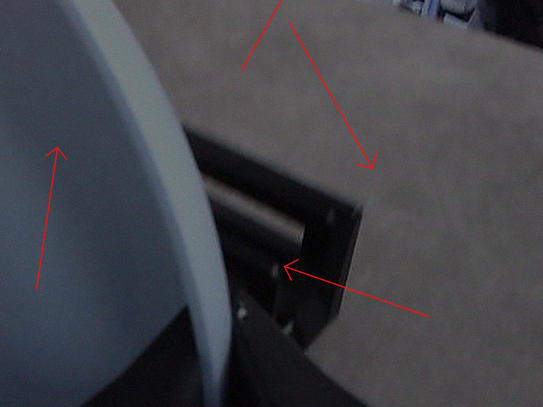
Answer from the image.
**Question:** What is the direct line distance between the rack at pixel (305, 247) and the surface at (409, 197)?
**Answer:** About 5.9 in

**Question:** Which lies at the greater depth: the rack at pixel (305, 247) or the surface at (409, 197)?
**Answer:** The surface at (409, 197)

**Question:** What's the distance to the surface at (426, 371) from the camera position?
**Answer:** About 14.0 in

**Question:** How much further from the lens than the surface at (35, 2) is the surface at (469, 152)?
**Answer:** About 15.6 in

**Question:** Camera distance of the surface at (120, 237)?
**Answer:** About 5.6 in

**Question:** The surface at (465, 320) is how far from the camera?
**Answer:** About 15.2 in

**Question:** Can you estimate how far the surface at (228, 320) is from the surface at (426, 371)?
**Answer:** About 10.4 in

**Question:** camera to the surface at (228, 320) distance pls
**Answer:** About 4.5 in

